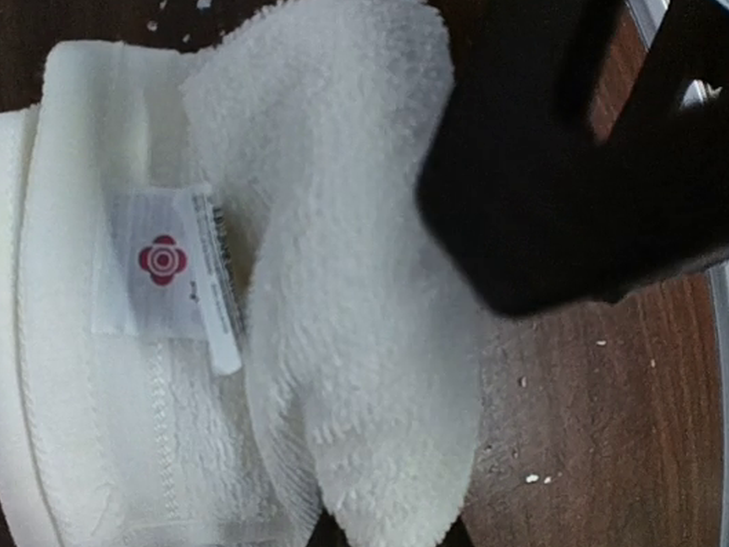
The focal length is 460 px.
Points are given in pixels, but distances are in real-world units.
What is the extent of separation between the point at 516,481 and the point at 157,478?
103 millimetres

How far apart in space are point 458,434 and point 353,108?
50 millimetres

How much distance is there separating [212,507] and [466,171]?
0.083m

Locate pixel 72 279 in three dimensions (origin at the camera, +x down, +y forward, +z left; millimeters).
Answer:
(1, 75, 54)

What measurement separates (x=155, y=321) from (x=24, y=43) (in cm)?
8.3

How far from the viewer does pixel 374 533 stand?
0.065m

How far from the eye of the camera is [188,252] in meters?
0.084

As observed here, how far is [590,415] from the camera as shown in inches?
5.52

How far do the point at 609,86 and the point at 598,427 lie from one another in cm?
13.0

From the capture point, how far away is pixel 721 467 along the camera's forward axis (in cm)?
17.5

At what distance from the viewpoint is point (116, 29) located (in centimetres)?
9.6

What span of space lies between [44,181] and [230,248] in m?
0.039

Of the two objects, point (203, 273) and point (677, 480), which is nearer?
point (203, 273)

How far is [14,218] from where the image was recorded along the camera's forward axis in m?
0.071

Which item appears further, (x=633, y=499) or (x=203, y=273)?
(x=633, y=499)

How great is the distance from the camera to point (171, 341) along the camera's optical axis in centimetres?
8.4

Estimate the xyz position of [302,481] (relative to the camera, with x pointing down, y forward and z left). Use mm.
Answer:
(35, 73, 11)

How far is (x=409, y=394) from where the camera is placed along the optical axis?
0.207 ft

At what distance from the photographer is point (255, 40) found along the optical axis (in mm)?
65

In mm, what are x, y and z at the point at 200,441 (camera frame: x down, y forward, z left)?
(33, 85, 33)

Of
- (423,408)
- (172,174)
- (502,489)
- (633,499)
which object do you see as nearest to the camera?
(423,408)

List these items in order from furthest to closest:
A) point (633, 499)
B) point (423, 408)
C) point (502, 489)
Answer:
point (633, 499)
point (502, 489)
point (423, 408)

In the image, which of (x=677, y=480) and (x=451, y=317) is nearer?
(x=451, y=317)
